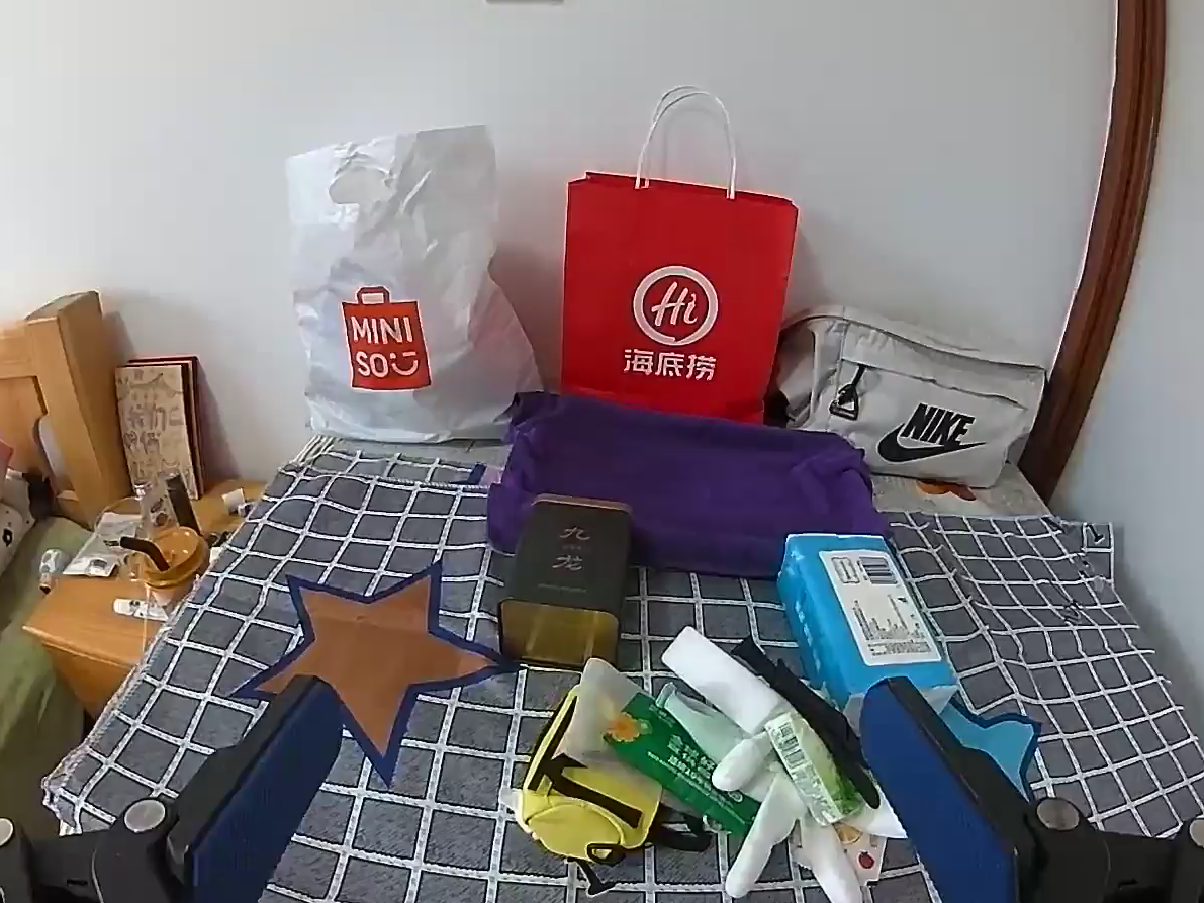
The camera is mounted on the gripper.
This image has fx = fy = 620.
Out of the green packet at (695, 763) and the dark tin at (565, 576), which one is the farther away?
The dark tin is deeper.

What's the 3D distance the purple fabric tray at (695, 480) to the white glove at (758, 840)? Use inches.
Just about 15.2 in.

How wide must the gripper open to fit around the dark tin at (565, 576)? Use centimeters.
About 7.9 cm across.

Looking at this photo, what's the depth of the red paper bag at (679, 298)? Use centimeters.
Estimated at 60.4 cm.

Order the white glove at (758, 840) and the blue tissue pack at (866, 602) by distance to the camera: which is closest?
The nearer one is the white glove.

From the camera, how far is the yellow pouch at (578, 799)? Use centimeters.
It's about 30.5 cm away.

